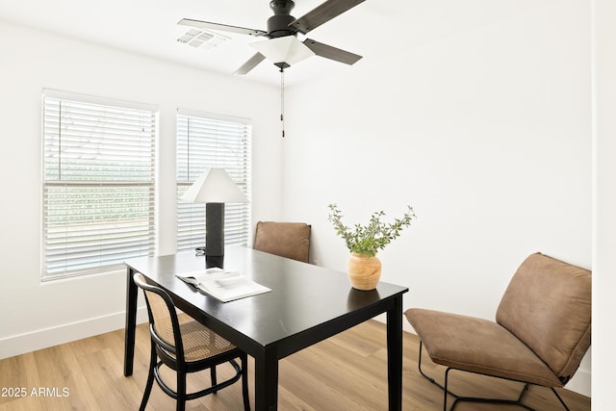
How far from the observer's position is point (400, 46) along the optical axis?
3.00 metres

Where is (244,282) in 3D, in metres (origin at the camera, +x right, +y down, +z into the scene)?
(-0.35, 0.43, 1.88)

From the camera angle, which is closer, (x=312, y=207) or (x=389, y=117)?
(x=389, y=117)

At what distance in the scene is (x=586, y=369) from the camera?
7.29 feet

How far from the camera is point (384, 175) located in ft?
10.9

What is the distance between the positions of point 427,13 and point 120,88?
8.81 feet

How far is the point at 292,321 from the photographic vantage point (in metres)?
1.39

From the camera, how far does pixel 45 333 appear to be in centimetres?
280

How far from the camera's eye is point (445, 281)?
9.57ft

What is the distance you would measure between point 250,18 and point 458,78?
5.60ft

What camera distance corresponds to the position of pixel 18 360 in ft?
8.56

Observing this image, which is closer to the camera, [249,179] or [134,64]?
[134,64]

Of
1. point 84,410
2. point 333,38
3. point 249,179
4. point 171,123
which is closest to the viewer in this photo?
point 84,410

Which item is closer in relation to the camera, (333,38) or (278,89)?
(333,38)

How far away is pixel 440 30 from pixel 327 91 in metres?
1.44

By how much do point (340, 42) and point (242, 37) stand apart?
2.71 feet

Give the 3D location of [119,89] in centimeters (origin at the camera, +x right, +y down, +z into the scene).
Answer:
(-173, -107, 312)

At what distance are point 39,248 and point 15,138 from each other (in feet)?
2.95

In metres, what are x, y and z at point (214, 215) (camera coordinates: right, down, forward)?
(-0.70, 0.07, 2.54)

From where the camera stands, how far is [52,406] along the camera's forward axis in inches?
81.6

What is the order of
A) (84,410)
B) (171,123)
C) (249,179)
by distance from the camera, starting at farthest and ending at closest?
(249,179) → (171,123) → (84,410)

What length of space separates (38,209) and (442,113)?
344cm

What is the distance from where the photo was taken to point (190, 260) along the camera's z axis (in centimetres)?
244
